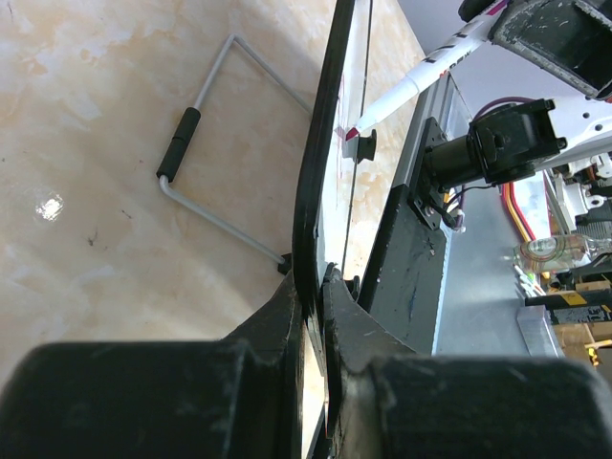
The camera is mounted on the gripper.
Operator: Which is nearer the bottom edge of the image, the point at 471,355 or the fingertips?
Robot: The point at 471,355.
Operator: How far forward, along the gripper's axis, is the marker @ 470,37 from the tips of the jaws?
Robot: Approximately 7.1 cm.
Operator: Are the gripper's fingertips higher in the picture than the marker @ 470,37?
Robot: No.
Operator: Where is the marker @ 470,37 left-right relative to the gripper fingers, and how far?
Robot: Right: 6.1 cm.
